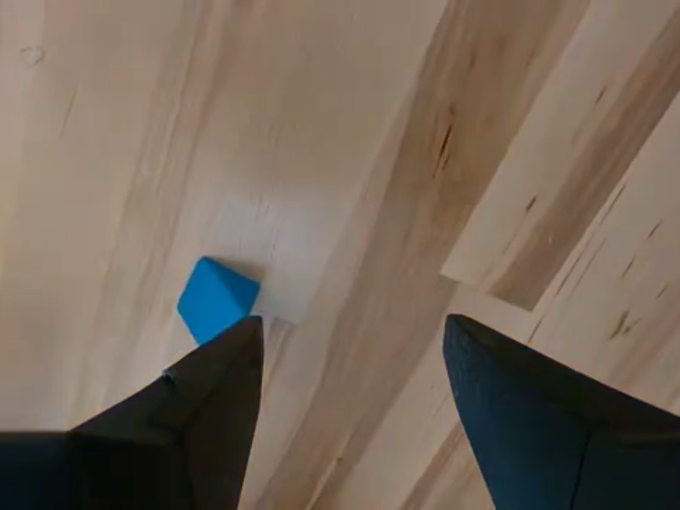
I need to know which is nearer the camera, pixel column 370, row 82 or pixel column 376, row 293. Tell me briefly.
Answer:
Pixel column 370, row 82, I think.
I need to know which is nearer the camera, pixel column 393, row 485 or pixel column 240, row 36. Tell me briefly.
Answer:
Pixel column 240, row 36, I think.
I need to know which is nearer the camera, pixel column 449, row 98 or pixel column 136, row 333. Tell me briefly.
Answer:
Pixel column 449, row 98, I think.
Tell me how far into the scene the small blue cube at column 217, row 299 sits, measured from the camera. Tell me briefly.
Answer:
Approximately 0.183 m.
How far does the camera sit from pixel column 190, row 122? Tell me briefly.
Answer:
It's 0.175 m away.
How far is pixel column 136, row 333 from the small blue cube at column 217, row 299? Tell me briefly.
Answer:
They're about 0.056 m apart.
